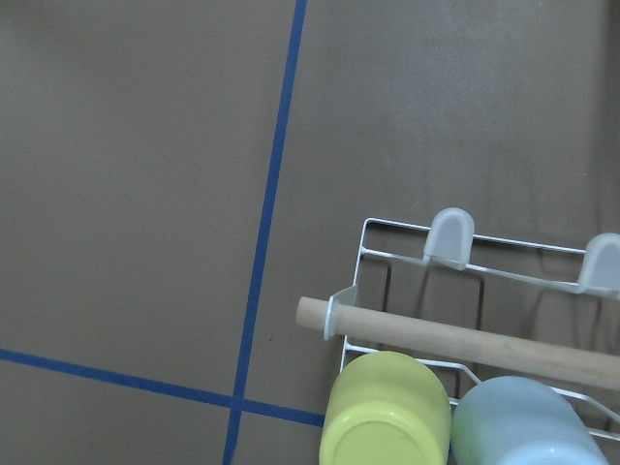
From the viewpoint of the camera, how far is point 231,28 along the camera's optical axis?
16.30 inches

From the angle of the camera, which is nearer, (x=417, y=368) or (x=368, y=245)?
(x=417, y=368)

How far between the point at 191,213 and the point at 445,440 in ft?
0.916

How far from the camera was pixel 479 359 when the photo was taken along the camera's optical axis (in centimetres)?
18.8

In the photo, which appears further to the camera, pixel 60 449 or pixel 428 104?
pixel 60 449

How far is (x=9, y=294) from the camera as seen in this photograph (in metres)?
0.426

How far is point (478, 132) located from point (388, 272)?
5.35 inches

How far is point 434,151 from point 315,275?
0.468ft

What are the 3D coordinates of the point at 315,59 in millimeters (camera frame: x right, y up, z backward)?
(4, 152, -397)

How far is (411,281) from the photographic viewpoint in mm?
361

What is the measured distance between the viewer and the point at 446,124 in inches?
14.59

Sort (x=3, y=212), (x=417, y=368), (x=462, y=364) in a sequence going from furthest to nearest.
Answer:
(x=3, y=212) > (x=462, y=364) > (x=417, y=368)

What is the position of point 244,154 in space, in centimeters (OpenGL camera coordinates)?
(-5.9, 6.8, -39.9)

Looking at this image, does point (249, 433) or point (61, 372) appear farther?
point (61, 372)

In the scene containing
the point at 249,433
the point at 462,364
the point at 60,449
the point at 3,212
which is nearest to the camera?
the point at 462,364

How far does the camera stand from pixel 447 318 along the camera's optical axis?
35.3 cm

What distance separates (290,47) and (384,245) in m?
0.196

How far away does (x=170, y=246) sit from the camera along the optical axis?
15.84 inches

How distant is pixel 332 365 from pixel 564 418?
18.3 cm

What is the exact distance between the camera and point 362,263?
36.9cm

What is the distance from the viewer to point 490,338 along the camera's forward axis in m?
0.188

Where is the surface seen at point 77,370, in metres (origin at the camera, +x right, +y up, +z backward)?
(-0.211, -0.127, -0.406)

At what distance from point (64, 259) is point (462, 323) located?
0.360 metres
